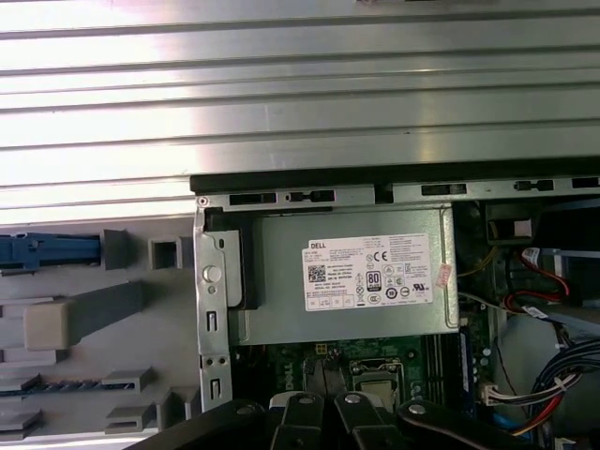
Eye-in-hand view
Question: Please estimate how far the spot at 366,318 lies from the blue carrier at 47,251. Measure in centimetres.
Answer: around 22.8 cm

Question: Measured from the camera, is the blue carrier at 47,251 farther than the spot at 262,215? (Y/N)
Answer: Y

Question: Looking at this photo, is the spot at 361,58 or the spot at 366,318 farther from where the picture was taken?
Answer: the spot at 361,58

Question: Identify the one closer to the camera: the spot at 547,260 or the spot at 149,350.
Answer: the spot at 547,260

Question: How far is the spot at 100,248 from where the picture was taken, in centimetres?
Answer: around 33.3 cm

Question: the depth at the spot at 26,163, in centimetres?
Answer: around 37.7 cm

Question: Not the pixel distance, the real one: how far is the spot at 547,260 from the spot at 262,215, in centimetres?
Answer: around 24.9 cm

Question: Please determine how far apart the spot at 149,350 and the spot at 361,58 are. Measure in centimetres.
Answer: around 36.9 cm

